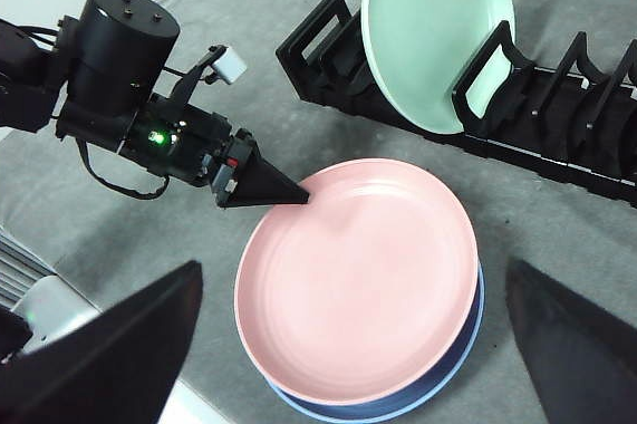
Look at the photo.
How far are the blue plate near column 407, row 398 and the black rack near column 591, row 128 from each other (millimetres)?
~240 millimetres.
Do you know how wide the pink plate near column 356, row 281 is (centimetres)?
~20.3 centimetres.
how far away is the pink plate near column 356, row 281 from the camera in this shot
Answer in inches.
~16.7 inches.
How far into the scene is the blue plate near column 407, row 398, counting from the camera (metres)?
~0.357 metres.
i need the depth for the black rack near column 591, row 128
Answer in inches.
~15.0 inches.
